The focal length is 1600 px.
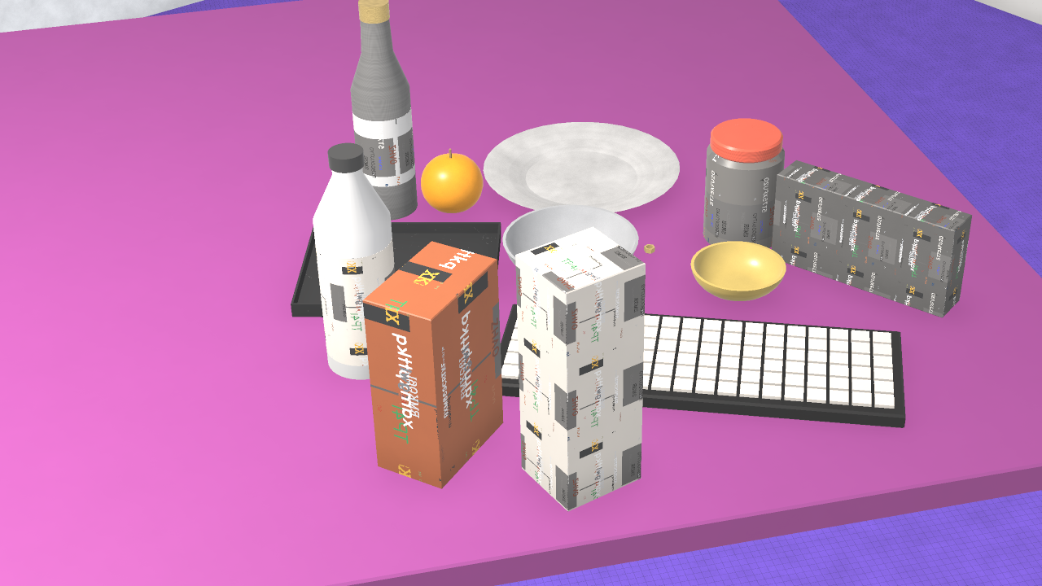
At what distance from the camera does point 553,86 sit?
1935 mm

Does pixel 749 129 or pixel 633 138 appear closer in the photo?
pixel 749 129

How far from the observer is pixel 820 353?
56.01 inches

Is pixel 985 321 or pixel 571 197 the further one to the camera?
pixel 571 197

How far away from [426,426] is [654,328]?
282 millimetres

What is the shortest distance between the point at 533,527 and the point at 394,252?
1.440 ft

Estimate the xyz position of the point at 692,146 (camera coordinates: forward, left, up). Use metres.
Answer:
(1.796, -0.192, 0.164)

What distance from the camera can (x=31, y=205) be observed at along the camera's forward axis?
5.635 feet

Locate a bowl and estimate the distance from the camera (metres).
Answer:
(737,270), 1.565 metres

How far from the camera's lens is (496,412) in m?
1.357

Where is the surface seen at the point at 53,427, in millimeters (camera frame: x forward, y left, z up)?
(1385, 404, -116)

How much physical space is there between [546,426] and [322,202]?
28.3cm

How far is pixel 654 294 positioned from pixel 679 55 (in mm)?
552

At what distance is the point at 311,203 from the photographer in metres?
1.708

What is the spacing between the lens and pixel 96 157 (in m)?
1.808

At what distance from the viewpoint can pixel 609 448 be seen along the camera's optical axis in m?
1.269

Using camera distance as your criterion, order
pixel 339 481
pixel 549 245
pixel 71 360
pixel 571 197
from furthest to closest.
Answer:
pixel 571 197 > pixel 71 360 > pixel 339 481 > pixel 549 245

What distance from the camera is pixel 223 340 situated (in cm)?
149.2
